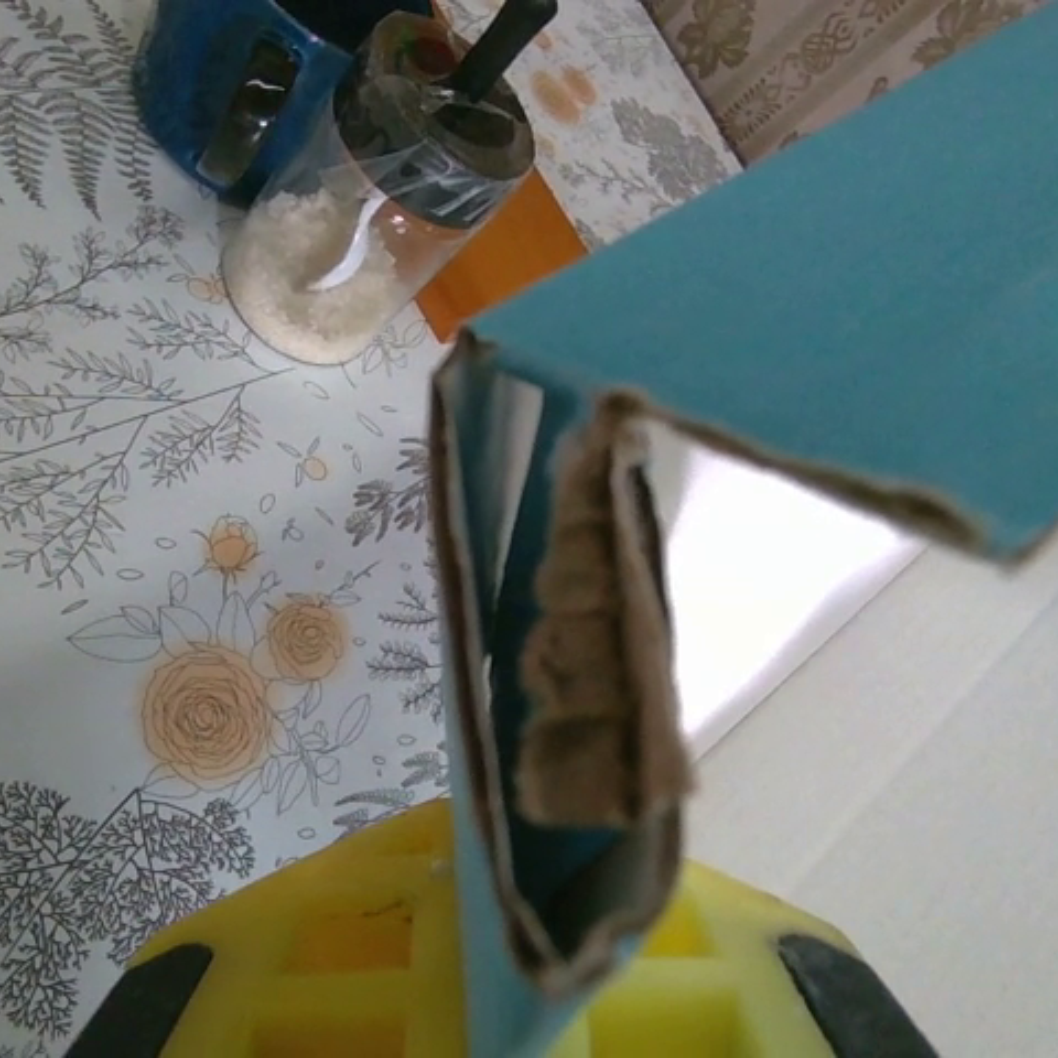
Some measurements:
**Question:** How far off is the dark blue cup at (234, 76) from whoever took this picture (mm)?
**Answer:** 276

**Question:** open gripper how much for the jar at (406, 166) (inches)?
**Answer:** 2.2

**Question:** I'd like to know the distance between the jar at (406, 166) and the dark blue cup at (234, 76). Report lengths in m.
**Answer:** 0.077

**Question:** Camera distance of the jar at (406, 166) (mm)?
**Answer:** 248

